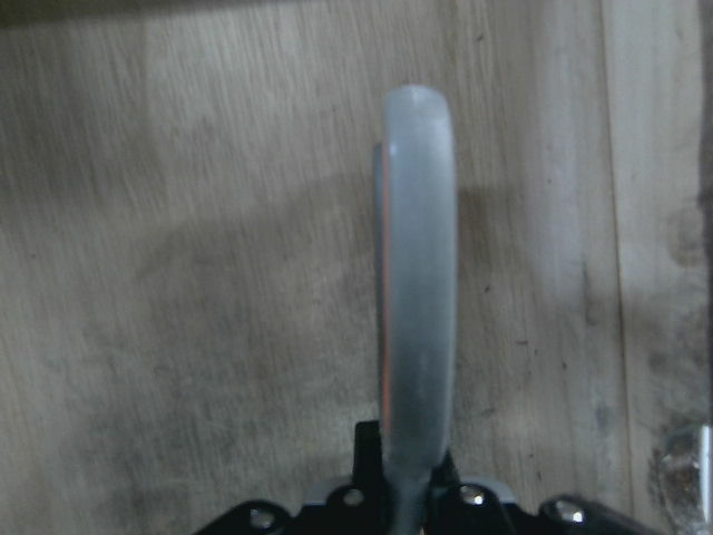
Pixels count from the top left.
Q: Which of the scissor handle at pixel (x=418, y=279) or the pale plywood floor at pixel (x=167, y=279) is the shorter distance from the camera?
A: The scissor handle.
